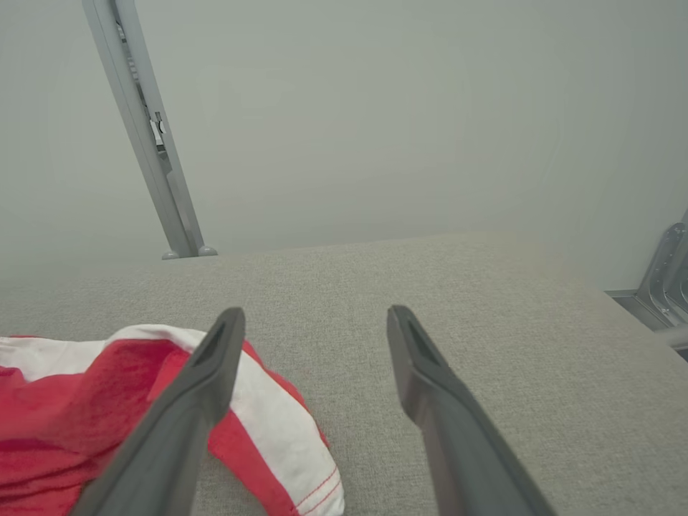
1. Along the viewing direction, how far away is the surface at x=668, y=115? A rough figure will do.
65 cm
2. Could you check if the surface at x=428, y=385 is closer to the camera than 10 cm?
yes
3. Distance from the surface at x=452, y=427 to the surface at x=494, y=65? A rough figure will do.
67 cm
